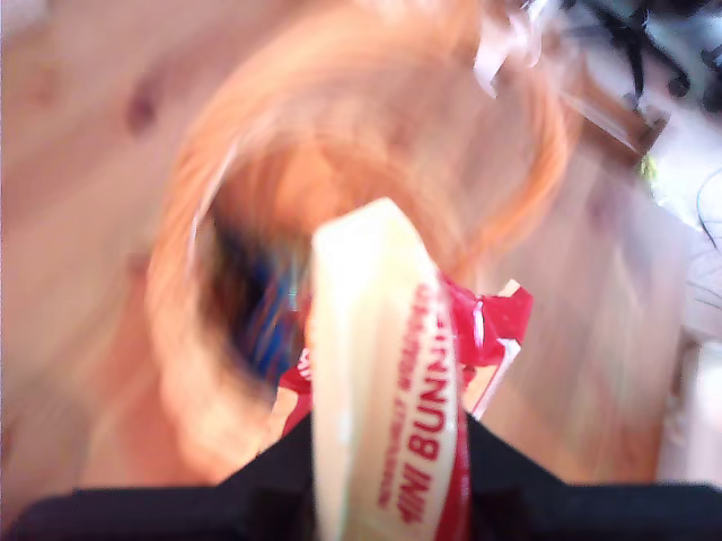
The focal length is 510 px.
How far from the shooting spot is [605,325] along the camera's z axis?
476mm

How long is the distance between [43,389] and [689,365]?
52.9 cm

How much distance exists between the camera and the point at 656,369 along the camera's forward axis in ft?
1.53

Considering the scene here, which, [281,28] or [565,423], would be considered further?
[281,28]

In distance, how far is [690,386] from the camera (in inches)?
18.47

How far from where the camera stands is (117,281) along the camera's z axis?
36.4 cm

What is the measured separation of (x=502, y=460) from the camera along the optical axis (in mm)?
86

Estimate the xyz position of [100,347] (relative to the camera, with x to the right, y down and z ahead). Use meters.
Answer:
(-0.177, 0.047, 0.340)

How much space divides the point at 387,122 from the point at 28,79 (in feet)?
1.04

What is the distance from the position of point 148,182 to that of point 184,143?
0.05m

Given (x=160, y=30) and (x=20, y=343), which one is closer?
(x=20, y=343)

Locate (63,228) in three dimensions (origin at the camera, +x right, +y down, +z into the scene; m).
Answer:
(-0.220, -0.035, 0.371)

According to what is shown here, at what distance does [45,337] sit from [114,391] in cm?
5.8

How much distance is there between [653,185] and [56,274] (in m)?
0.61

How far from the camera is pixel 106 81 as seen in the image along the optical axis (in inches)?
17.54

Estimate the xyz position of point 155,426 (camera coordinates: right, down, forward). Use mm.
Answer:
(-136, 95, 326)

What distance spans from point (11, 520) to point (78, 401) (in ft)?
0.23

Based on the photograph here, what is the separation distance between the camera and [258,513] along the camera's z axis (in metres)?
0.06

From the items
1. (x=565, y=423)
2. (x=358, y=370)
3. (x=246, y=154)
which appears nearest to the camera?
(x=358, y=370)

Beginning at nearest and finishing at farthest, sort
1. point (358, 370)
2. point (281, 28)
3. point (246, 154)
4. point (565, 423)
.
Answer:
point (358, 370), point (246, 154), point (565, 423), point (281, 28)

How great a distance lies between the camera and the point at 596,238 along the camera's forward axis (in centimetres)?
53.0

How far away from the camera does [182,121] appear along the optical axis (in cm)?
44.9

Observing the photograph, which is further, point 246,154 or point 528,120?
point 528,120
